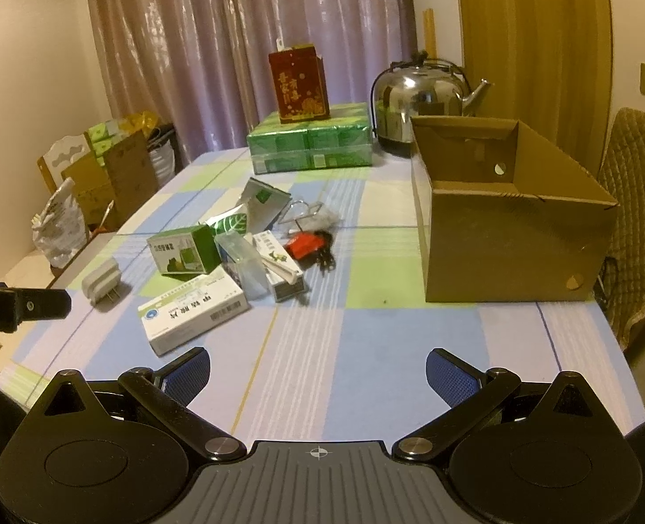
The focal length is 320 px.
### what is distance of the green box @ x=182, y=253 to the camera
0.392 m, roughly.

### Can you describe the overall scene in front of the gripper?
A table covered with a pastel checked cloth holds a mix of small boxes, plastic packaging and larger items such as an open cardboard box and a metal kettle. Behind it are shiny curtains and a wooden panel, with more boxes and bags off to the left.

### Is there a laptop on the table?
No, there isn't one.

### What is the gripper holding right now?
The gripper is open and isn't holding anything.

